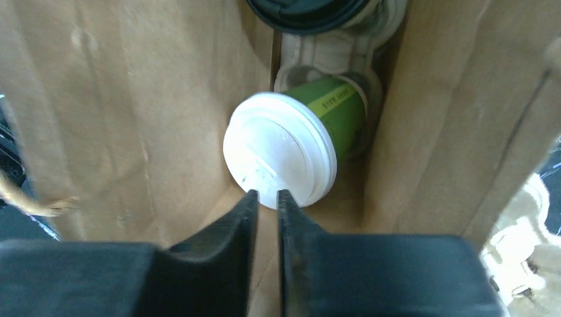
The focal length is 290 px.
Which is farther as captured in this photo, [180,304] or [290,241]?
[290,241]

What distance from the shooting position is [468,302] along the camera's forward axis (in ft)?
0.096

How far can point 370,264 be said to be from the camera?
0.032 metres

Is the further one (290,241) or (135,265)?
(290,241)

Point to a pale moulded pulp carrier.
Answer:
[317,53]

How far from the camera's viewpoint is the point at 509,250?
282 millimetres

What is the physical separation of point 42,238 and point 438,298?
489 millimetres

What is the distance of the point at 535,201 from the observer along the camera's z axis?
279 mm

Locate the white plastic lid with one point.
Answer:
[279,157]

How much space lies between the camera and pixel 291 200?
0.411 ft

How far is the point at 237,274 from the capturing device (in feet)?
0.266

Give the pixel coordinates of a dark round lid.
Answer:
(307, 12)

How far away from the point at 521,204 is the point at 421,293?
1.144 ft

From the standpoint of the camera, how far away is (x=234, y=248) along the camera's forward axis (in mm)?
78

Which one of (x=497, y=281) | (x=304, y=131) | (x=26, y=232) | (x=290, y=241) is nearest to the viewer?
(x=290, y=241)

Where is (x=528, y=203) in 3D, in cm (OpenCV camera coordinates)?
(24.8, 4.2, 28.4)

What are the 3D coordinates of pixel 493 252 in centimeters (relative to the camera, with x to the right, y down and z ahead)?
(21.4, 9.2, 28.6)

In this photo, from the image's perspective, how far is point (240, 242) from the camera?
0.088 meters

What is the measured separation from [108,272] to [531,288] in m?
0.434

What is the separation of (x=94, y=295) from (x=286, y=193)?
4.34 inches

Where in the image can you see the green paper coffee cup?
(343,112)
